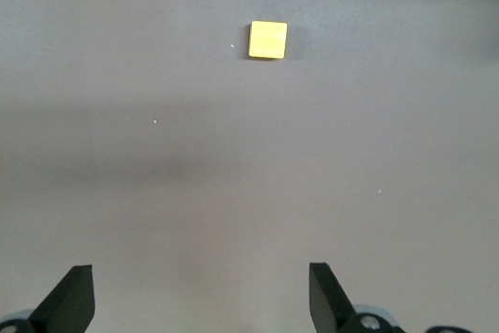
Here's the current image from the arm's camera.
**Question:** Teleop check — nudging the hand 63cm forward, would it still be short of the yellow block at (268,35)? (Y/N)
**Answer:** N

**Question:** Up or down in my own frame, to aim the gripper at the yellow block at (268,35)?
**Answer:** up

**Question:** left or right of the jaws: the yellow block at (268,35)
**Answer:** right

